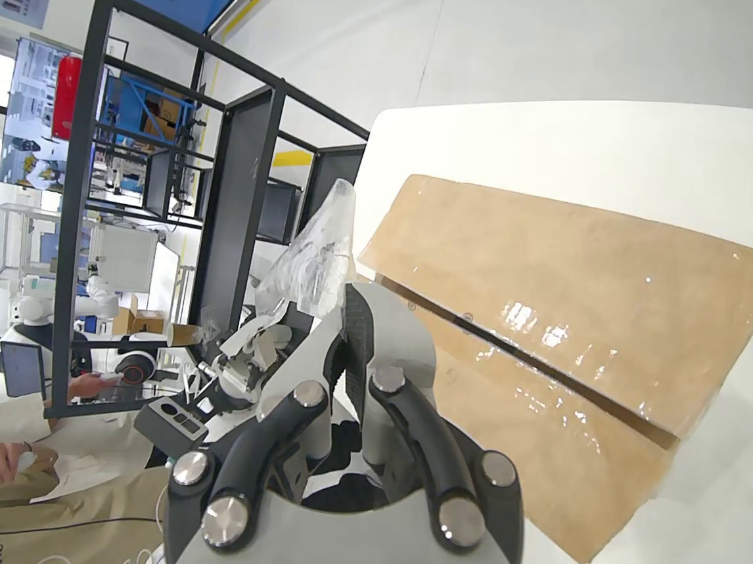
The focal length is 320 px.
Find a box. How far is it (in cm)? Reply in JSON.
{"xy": [608, 325], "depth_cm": 21.5}
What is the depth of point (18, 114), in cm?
259.3
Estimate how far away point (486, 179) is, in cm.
47.4
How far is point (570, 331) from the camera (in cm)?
22.9
